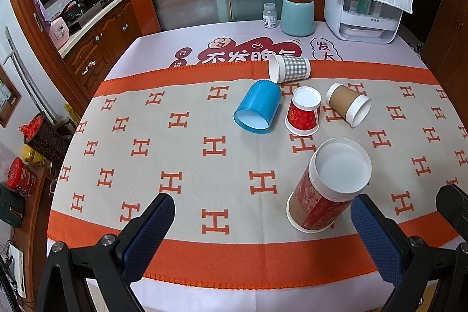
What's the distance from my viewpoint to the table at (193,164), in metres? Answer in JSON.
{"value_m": 0.397}
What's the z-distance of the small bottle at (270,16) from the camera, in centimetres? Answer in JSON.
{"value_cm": 65.3}
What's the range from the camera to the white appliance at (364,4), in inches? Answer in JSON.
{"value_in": 21.0}
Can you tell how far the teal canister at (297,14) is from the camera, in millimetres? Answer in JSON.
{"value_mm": 582}
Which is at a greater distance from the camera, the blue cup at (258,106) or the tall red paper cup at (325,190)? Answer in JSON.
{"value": "blue cup"}
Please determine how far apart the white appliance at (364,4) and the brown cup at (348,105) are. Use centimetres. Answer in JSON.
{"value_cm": 43.1}
